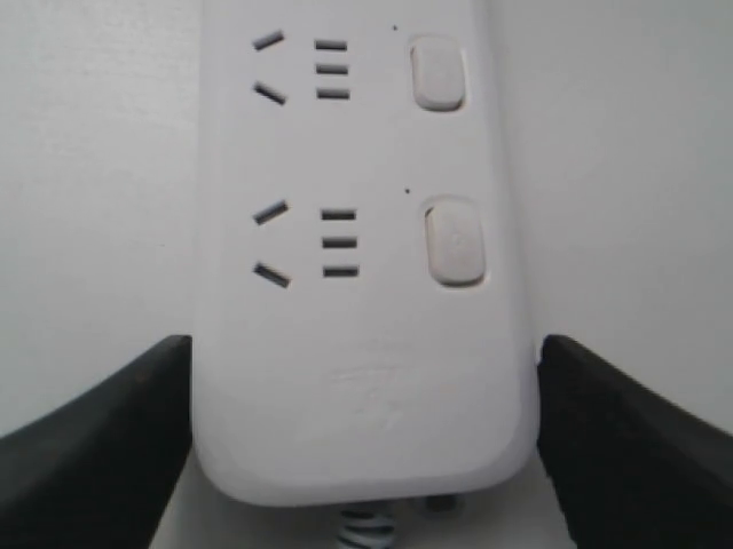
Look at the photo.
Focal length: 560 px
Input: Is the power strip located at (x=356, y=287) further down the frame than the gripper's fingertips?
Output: no
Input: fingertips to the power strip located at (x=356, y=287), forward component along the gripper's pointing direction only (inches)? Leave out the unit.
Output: 0.3
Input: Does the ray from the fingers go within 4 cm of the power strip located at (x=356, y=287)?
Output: yes
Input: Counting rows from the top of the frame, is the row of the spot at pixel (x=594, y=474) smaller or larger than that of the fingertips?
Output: larger
